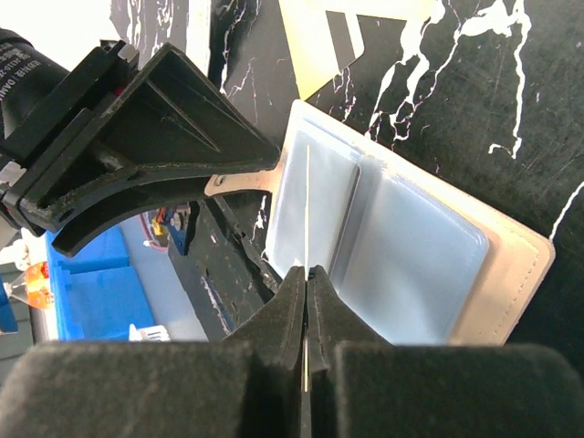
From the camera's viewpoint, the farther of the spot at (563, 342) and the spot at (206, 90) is the spot at (206, 90).
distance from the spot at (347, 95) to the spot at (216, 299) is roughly 24.5 centimetres
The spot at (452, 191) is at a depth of 14.8 centimetres.
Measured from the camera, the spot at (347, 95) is 19.5 centimetres away.
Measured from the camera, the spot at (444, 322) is 14.7 centimetres away.
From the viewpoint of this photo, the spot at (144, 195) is 23.6 centimetres away.
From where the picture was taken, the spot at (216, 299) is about 37.4 centimetres away.
